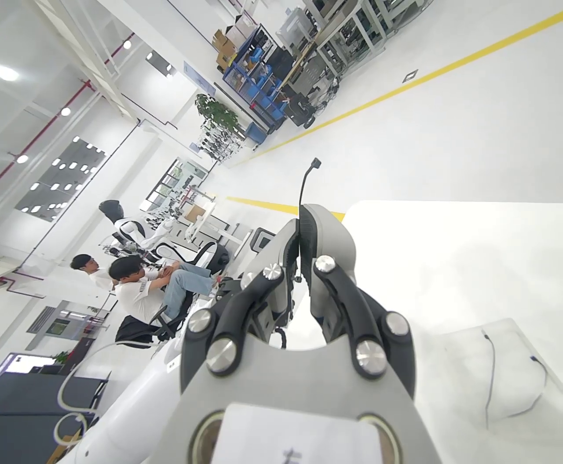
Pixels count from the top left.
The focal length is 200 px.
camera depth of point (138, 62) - 5.37 m.
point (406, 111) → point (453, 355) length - 2.02 m.
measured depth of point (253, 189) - 3.84 m.
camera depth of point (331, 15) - 3.13 m.
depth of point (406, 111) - 1.76 m.
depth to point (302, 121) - 3.62 m.
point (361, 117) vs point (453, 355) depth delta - 2.03 m.
